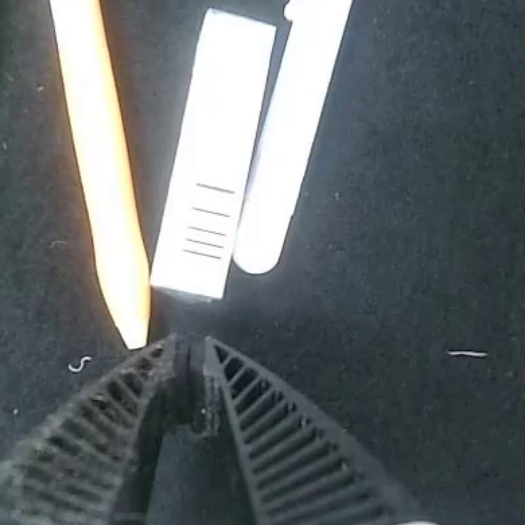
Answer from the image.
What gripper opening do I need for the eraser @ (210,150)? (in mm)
About 16 millimeters across.
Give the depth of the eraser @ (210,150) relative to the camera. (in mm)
It's about 128 millimeters away.
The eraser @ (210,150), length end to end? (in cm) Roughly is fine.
close to 6 centimeters
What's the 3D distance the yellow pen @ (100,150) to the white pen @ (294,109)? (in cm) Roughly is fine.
Around 4 centimeters, point to point.
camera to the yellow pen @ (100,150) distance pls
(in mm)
Roughly 134 millimeters from the viewpoint.
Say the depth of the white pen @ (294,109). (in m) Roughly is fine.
Around 0.14 meters.
